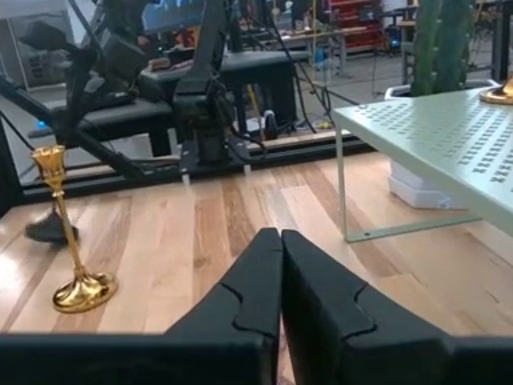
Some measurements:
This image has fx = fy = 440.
What's the approach-axis offset to the gold holder at (85, 292) from the fingertips? Around 27.5 cm
To get my fingers lined up with the gold holder at (85, 292), which way and how far do I move sideways? 16.7 cm to the left
